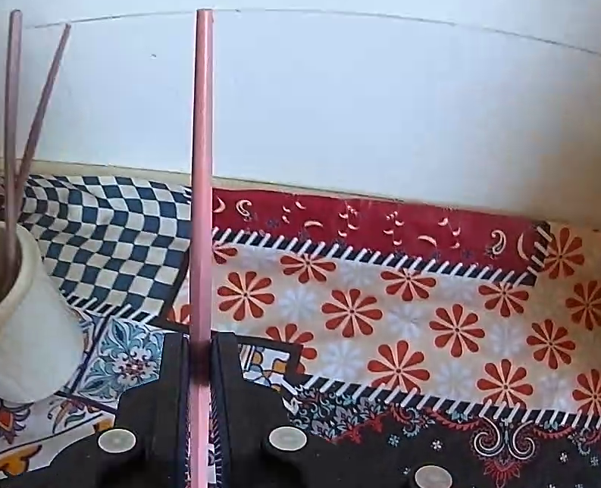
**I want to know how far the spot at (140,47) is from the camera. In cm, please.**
26.2 cm

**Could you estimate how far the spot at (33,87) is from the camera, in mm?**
300 mm

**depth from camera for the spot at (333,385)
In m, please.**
0.276 m

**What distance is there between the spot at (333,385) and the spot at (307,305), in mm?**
60 mm

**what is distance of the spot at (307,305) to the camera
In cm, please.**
31.2 cm

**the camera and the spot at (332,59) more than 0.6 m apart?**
No

